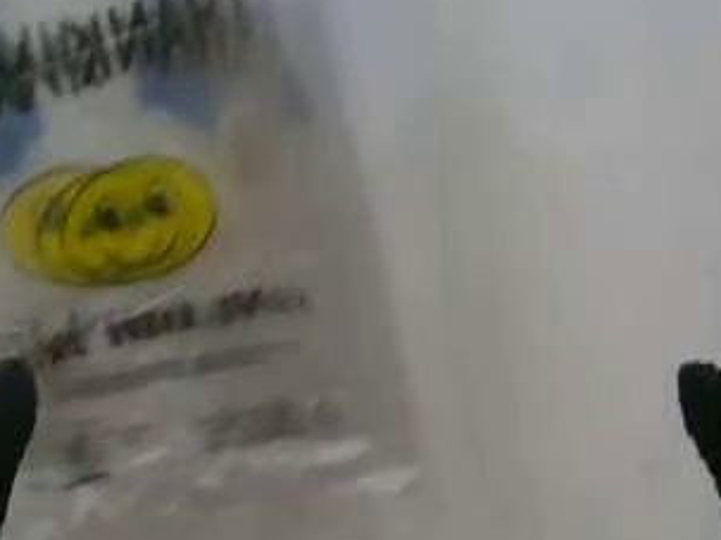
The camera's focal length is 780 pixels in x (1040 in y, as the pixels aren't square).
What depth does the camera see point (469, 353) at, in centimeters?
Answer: It's about 53.6 cm away.
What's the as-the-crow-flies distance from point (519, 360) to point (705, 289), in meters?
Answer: Looks like 0.122 m.
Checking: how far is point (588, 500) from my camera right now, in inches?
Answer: The camera is 22.4 in from point (588, 500).
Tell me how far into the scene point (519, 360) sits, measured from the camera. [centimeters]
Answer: Point (519, 360) sits about 53.9 cm away.
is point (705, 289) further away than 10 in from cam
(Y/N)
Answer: Y
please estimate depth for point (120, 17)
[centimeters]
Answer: Maybe 47.0 cm.
